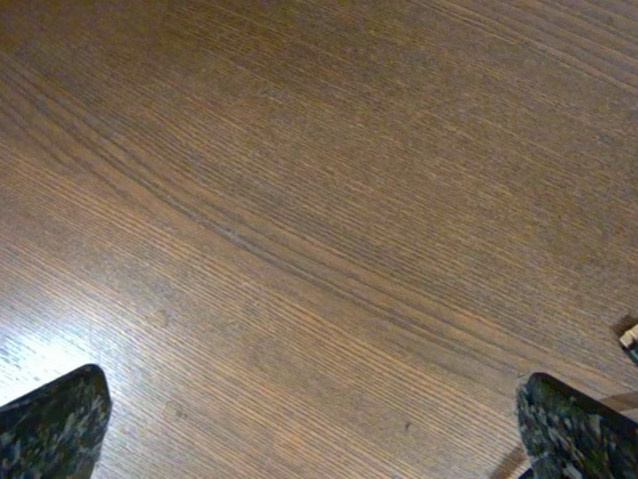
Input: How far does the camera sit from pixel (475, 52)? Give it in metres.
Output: Roughly 0.231m.
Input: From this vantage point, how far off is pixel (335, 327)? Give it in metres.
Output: Roughly 0.229m.
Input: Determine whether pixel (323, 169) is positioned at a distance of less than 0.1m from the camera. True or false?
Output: False.
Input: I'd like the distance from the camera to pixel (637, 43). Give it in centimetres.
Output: Roughly 22.0cm.
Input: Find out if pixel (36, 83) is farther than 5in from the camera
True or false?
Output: True.
